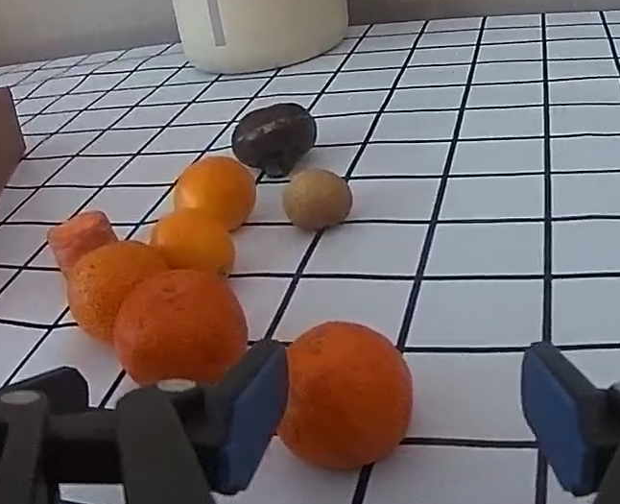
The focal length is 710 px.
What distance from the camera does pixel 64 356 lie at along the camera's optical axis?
0.253 metres

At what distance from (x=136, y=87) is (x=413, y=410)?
0.399 metres

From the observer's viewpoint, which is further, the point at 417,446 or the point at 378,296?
the point at 378,296

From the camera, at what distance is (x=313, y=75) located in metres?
0.475

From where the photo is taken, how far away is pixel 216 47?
0.491 metres

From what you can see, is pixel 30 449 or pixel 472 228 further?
pixel 472 228

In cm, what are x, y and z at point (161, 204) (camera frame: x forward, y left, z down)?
(34.8, 7.3, -2.2)

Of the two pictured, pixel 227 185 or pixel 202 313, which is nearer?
pixel 202 313

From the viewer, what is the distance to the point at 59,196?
378 millimetres

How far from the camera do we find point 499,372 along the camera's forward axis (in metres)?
0.206

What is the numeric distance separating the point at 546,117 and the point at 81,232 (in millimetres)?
236

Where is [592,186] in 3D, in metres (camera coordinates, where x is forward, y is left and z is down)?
(0.286, -0.119, -0.027)

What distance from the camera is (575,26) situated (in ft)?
1.559

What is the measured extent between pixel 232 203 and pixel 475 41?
0.267 metres

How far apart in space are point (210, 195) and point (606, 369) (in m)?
0.170

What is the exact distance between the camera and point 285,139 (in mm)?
337

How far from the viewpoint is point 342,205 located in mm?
289

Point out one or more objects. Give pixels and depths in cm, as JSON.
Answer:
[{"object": "lone mandarin", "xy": [348, 394], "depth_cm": 17.3}]
